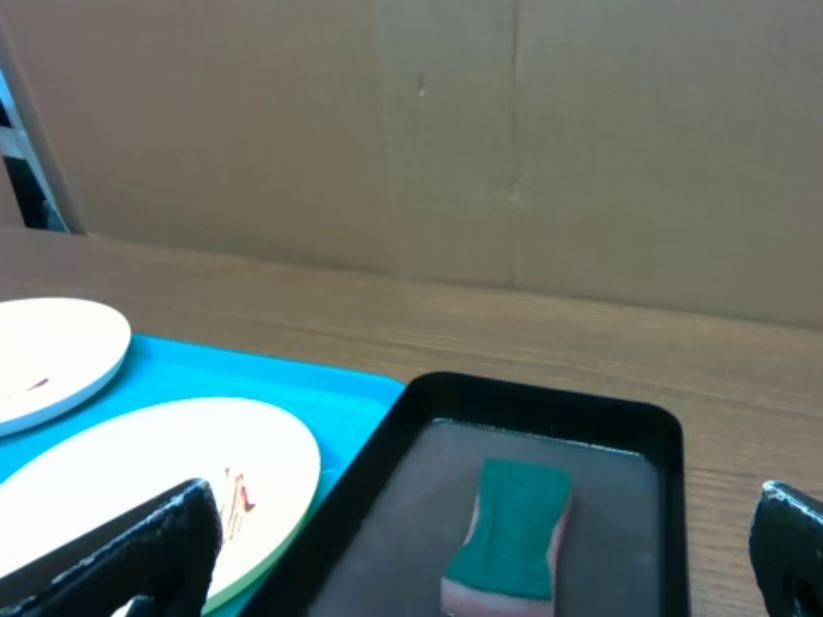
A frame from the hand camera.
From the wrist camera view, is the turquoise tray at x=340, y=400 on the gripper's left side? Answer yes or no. yes
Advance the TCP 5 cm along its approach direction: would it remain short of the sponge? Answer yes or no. yes
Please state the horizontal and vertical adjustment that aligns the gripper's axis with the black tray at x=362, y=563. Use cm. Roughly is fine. 7 cm left, 18 cm down
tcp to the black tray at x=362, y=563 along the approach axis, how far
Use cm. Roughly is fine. 15 cm
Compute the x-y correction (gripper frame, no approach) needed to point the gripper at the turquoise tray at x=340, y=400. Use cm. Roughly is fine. 12 cm left, 18 cm down
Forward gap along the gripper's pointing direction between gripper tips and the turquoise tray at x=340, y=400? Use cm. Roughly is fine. 30 cm
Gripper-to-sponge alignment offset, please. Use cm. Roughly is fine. 1 cm right, 16 cm down
